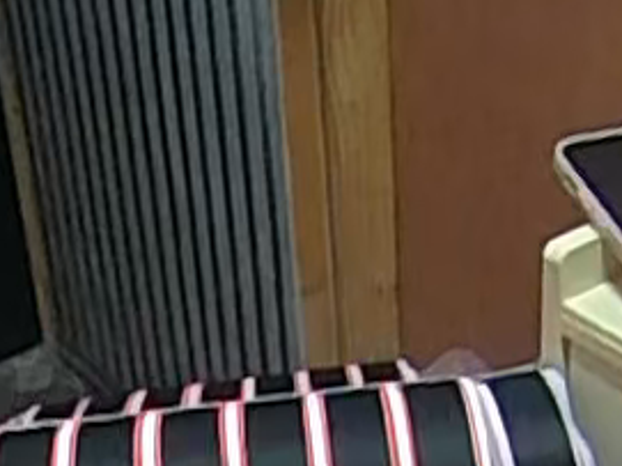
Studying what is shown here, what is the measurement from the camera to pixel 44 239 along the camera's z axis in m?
2.456

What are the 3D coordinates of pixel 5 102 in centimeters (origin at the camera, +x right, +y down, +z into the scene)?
(-47.4, -20.4, 236.0)

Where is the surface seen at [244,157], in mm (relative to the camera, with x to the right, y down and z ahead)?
(-72, -82, 1619)

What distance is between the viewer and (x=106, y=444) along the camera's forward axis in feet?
2.112

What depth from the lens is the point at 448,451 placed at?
0.641m

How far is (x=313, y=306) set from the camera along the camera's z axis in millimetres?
1579

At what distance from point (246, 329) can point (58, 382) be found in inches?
17.99

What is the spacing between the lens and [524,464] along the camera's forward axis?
0.646 meters

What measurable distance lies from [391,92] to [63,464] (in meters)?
0.815

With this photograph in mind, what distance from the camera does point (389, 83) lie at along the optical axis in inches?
53.93

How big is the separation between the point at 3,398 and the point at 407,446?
5.287 ft

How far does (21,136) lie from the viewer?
2338 millimetres

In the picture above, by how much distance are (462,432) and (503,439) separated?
0.019 m

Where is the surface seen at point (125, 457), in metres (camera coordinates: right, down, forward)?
(-0.079, 0.096, 0.646)

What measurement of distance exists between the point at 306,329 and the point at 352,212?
0.615 feet

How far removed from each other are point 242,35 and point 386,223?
0.237 m

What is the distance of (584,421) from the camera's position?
0.669 m

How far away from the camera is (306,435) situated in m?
0.641
